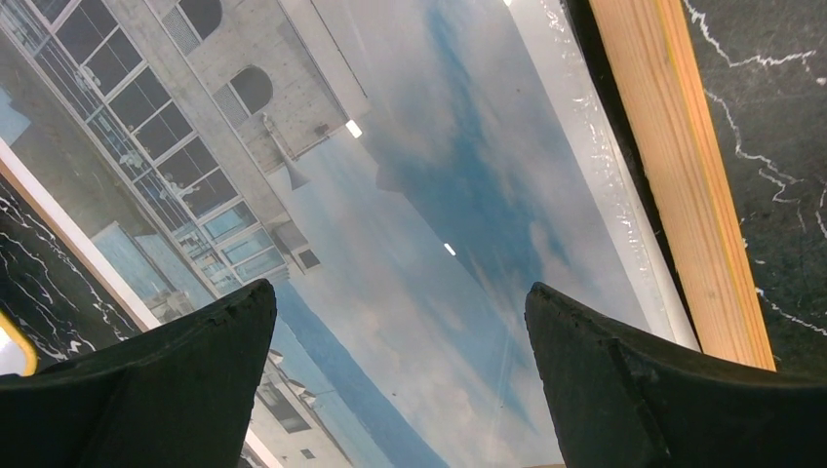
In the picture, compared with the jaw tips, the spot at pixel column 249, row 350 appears lower.
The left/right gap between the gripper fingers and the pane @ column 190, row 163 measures 105 millimeters to the left.
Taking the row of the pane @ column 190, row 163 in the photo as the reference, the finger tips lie below it.
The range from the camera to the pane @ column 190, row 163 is 209 millimeters.
